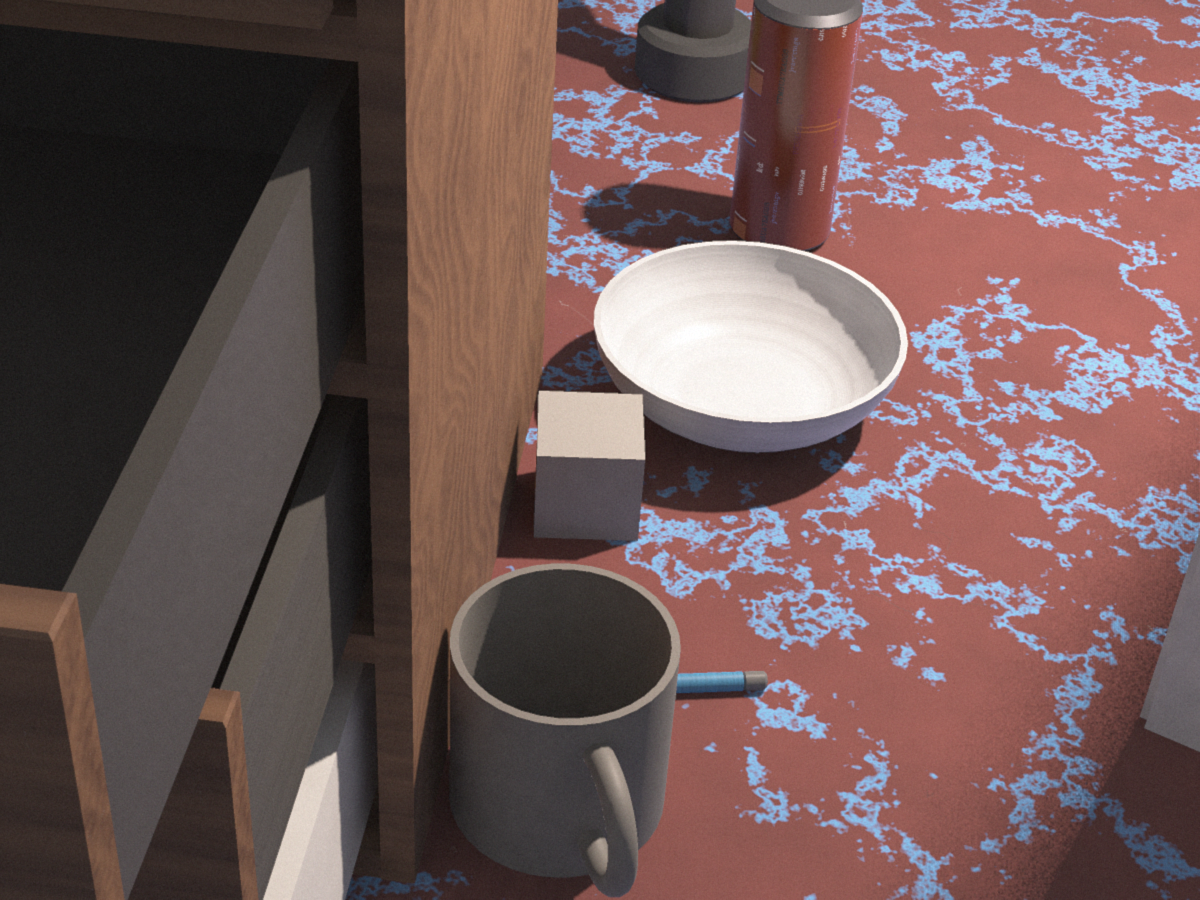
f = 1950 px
The bowl near column 749, row 344 and the mug: which is further from the camera?
=> The bowl.
Would you mind estimating how wide the block near column 589, row 465 is?
=> 1.7 in.
Planning a pinch grasp on the mug: how wide is it?
=> 3.0 in.
How far off is the block near column 589, row 465 from whoever took this picture?
=> 31.5 in.
Quick one: the block near column 589, row 465 or the mug, which is bigger?
=> The mug.
